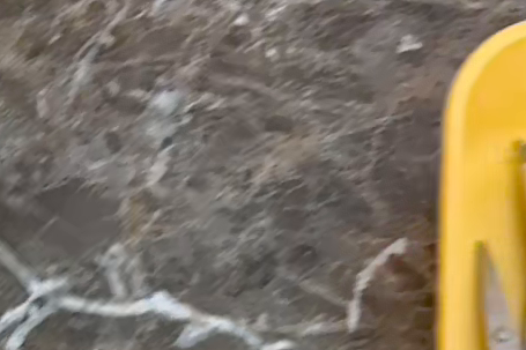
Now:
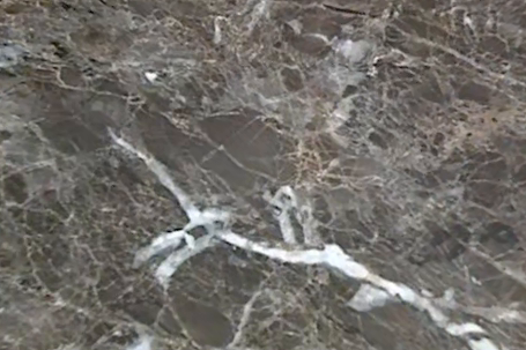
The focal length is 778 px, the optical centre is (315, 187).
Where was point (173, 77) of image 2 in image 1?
[5, 159]
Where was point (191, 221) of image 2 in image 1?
[32, 293]
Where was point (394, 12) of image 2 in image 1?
[204, 56]
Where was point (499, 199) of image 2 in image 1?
[303, 222]
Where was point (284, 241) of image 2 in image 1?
[116, 297]
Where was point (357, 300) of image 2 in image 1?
[182, 339]
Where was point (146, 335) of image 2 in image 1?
out of view
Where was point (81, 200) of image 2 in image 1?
out of view
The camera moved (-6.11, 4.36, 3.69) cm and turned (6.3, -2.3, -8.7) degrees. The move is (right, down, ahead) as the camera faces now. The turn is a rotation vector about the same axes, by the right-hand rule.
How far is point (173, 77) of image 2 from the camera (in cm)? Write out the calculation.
In image 1: (5, 159)
Lens distortion: small, but non-square pixels can throw off triangulation
Estimated depth: about 28.2 cm
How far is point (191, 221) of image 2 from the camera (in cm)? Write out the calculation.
In image 1: (32, 293)
Lens distortion: small, but non-square pixels can throw off triangulation
Estimated depth: about 25.5 cm
